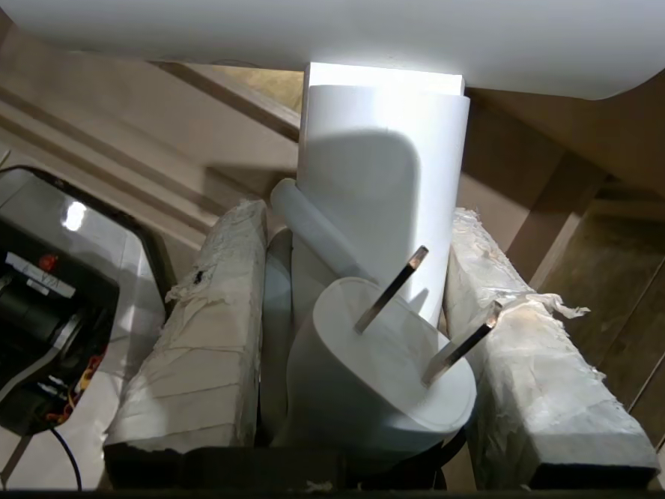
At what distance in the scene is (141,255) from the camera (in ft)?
2.536

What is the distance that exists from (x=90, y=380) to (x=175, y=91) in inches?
19.38

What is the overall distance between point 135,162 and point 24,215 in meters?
0.203

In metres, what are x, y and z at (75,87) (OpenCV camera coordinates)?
(-0.390, -0.246, 0.707)

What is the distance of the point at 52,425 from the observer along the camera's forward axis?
83.0 cm

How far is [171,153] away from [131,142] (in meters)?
0.064

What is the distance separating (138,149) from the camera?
728mm

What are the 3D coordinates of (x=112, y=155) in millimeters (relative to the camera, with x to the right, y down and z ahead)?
(-340, -145, 726)

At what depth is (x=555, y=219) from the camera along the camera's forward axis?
720mm

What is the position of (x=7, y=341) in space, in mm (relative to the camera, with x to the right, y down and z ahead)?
(-588, 166, 841)

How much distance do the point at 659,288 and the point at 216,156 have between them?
2.094ft

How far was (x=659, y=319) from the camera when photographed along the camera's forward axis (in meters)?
0.617

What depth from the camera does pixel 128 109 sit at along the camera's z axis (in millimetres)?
717

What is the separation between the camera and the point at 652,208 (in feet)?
2.088

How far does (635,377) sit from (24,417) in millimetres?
1036

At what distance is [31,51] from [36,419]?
67.2cm

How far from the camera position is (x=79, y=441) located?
803mm

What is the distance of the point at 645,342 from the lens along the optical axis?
0.620 meters
